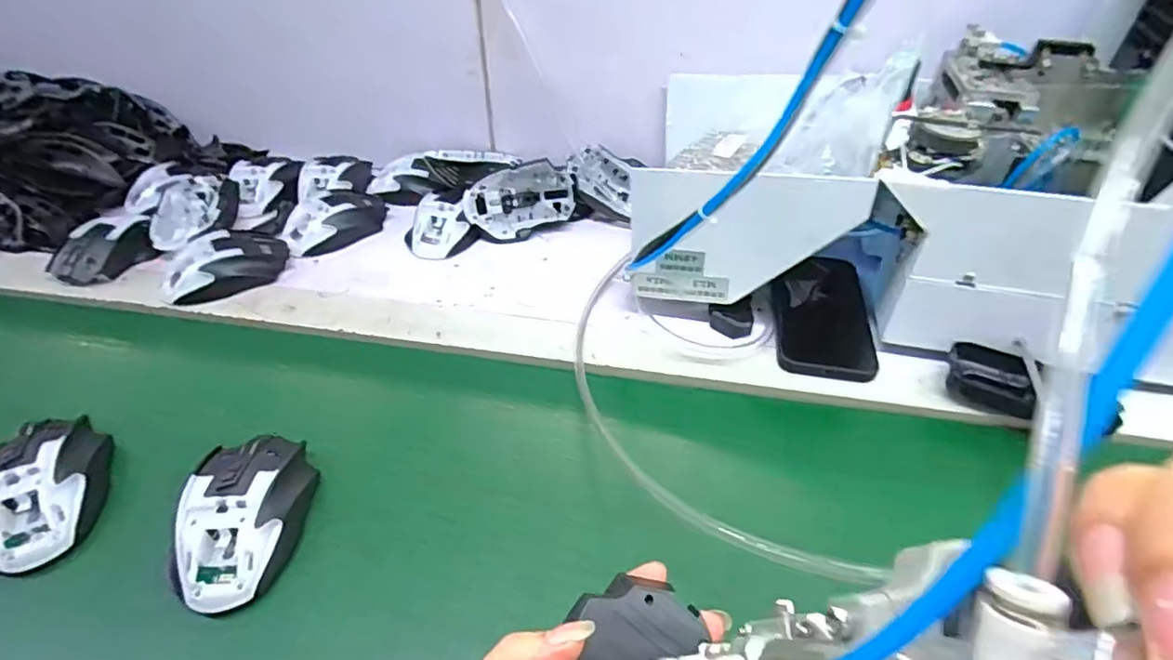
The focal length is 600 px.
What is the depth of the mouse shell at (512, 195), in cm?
63.6
